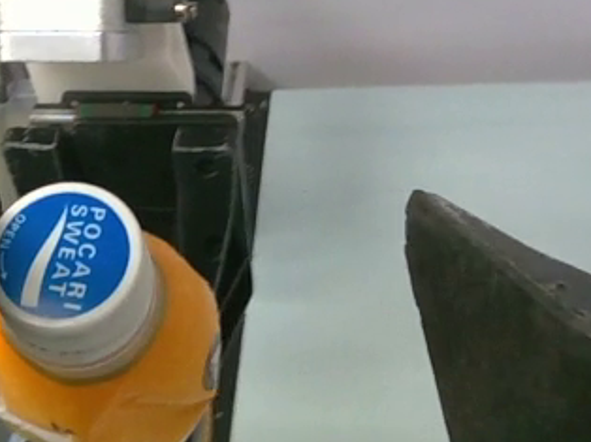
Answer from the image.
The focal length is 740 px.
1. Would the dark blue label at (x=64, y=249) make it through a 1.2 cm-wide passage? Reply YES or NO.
NO.
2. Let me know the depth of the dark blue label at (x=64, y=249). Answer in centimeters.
14.1 cm from the camera.
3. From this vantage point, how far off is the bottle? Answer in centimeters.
Maybe 14.7 cm.
